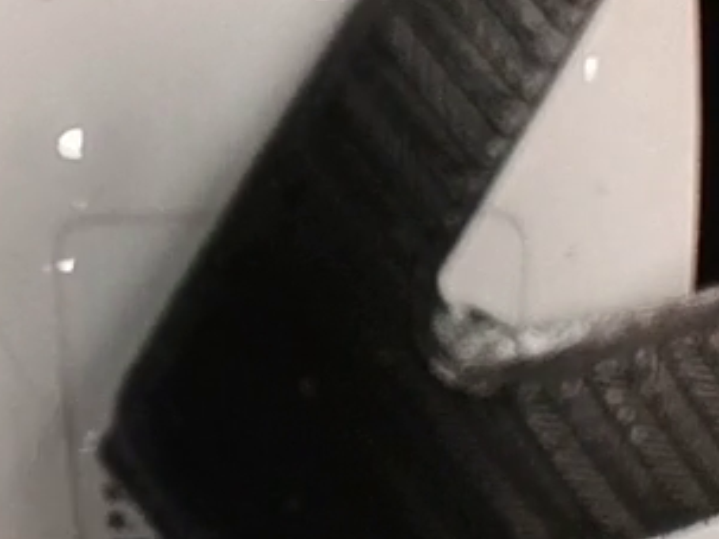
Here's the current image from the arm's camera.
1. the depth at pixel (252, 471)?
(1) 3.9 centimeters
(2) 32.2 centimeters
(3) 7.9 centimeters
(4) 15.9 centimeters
1
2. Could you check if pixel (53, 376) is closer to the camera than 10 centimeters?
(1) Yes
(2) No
1
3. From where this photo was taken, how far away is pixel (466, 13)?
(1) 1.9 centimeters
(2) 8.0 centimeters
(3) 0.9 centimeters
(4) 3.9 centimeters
4
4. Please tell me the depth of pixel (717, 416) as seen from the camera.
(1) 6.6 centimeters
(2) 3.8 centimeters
2
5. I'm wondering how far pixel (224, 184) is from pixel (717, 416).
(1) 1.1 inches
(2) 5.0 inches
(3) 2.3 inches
1
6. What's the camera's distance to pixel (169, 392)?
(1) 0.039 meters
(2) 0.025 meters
1
